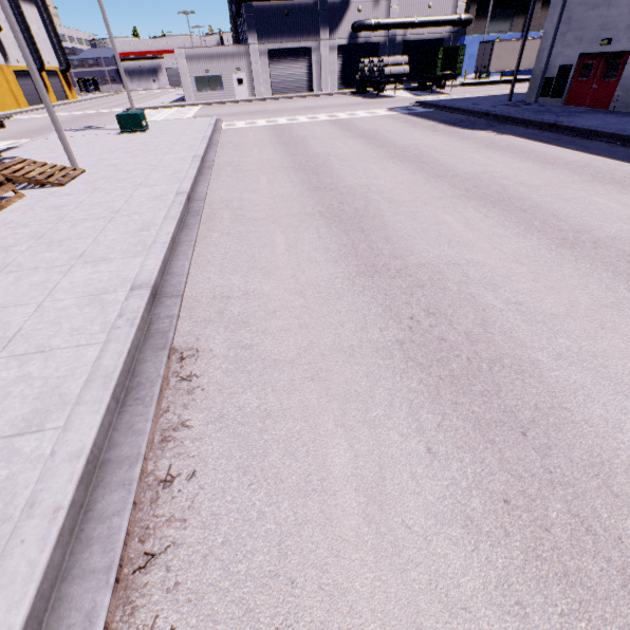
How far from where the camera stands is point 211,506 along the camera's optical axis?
2.79m

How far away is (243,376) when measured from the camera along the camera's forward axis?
3.95 metres

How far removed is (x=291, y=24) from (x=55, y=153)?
3358 cm

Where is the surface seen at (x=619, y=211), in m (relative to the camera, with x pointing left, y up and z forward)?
(-6.55, 2.22, 7.35)

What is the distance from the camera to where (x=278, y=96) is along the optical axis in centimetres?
3831

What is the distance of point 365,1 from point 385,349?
47.9m

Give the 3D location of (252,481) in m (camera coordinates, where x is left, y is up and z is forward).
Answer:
(0.55, -1.45, 2.95)

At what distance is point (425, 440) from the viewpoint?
3194mm

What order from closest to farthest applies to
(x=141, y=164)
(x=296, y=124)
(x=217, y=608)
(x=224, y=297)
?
(x=217, y=608)
(x=224, y=297)
(x=141, y=164)
(x=296, y=124)

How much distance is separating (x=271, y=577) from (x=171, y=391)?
7.15 ft

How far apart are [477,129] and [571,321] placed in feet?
50.9

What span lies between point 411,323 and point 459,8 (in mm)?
51271

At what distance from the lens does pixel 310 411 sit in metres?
3.51

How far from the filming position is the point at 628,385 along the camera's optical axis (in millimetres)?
3605

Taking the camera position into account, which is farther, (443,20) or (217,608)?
(443,20)

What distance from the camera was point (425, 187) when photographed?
9405 mm

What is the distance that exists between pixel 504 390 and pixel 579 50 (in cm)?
2414

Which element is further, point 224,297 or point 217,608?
point 224,297

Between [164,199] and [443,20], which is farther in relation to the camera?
[443,20]

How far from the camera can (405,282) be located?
5456 millimetres

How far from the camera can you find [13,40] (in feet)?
157

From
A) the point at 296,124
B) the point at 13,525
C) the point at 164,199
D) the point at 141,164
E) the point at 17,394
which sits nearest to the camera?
the point at 13,525

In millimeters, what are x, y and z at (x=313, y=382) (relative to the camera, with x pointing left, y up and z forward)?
(21, -761, 3838)
